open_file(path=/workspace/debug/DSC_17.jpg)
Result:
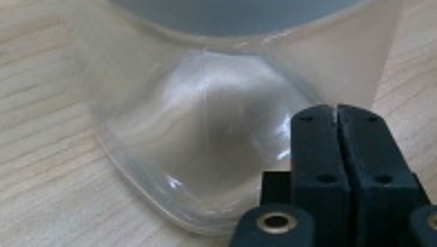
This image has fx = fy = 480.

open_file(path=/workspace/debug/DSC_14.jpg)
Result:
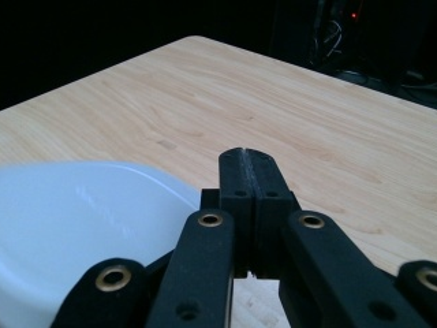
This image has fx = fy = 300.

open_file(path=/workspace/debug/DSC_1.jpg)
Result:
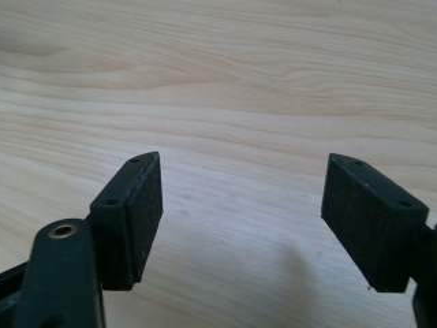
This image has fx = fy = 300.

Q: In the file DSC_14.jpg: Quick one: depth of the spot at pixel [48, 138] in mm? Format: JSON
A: {"value_mm": 358}
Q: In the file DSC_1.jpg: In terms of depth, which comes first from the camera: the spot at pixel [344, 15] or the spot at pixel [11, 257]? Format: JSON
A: {"value": "spot at pixel [11, 257]"}
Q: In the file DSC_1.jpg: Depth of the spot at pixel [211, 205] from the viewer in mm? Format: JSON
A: {"value_mm": 134}
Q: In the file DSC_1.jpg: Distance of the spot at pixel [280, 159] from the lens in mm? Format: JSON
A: {"value_mm": 149}
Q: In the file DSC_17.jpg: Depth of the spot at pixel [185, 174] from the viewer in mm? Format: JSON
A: {"value_mm": 215}
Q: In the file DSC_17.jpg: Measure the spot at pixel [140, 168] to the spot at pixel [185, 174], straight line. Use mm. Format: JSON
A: {"value_mm": 21}
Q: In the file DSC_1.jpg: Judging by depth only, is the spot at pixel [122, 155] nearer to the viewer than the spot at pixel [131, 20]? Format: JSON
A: {"value": true}
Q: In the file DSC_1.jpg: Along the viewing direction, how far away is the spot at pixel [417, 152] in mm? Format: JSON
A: {"value_mm": 152}
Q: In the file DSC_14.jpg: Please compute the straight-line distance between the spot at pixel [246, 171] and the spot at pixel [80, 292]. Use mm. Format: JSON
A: {"value_mm": 59}
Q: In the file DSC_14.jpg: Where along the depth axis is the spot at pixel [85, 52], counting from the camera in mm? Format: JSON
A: {"value_mm": 779}
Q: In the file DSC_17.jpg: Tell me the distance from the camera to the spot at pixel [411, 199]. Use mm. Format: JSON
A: {"value_mm": 80}
